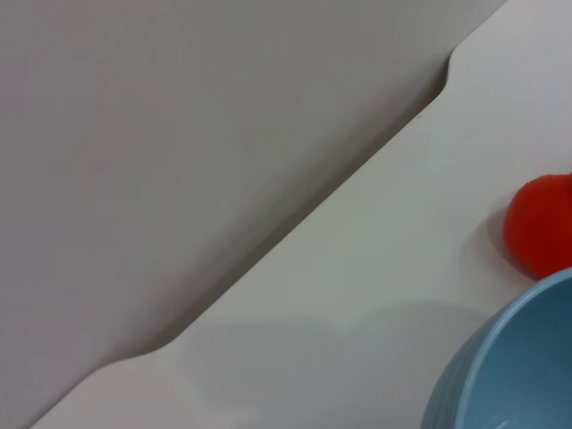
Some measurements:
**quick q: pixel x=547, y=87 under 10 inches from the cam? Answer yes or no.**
no

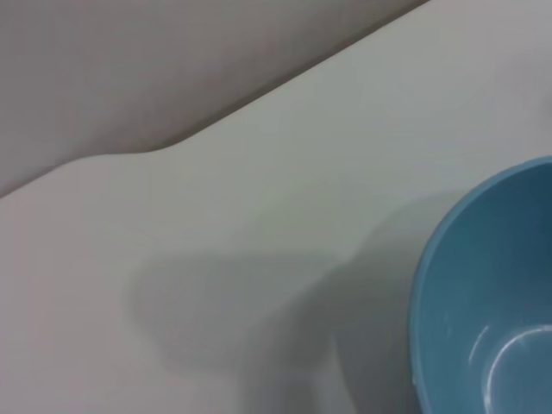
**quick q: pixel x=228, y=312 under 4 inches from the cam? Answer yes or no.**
no

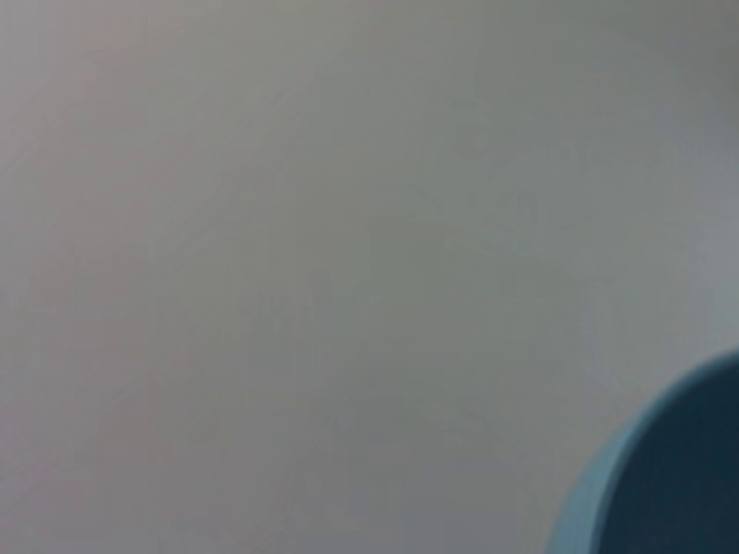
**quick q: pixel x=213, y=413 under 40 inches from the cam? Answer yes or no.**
yes

